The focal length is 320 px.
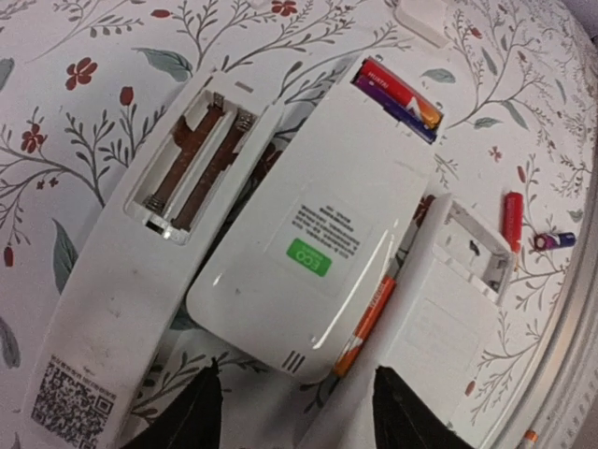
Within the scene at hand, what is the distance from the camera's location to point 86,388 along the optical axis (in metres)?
0.075

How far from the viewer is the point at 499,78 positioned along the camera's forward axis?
17.4 cm

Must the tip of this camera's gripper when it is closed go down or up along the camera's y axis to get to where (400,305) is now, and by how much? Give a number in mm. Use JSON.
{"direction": "up", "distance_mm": 21}

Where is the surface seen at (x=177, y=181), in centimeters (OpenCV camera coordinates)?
(-3.8, -1.2, 9.6)

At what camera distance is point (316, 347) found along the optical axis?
9.9 cm

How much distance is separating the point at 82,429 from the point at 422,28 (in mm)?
253

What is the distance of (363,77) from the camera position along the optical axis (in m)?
0.126

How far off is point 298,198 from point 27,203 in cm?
10.9

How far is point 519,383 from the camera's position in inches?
5.48

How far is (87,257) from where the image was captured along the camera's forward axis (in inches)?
3.25

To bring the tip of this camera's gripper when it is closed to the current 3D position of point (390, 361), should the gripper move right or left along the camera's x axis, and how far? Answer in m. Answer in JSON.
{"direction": "right", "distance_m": 0.033}

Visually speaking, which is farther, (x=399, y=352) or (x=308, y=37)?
(x=308, y=37)

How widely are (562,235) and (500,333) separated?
0.081 m

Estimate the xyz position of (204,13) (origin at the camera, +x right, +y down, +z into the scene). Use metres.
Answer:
(-0.045, -0.100, 0.128)

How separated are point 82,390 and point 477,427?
183mm

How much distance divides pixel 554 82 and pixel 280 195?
279mm

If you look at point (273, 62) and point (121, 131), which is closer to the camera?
point (121, 131)

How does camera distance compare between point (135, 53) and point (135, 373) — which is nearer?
point (135, 373)

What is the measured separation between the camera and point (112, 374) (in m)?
0.078

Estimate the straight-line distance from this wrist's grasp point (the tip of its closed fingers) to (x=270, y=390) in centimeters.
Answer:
2.2

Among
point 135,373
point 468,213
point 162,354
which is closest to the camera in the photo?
point 135,373

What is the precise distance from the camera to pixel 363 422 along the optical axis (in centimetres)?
9.8

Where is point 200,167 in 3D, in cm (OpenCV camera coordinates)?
(-3.1, -1.7, 10.0)

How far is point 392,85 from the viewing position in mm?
130

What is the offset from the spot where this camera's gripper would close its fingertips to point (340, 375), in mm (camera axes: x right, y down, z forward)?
(16, 5, 14)

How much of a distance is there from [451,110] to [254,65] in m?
0.107

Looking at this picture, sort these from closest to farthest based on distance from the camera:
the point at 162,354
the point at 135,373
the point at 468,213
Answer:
the point at 135,373 → the point at 162,354 → the point at 468,213
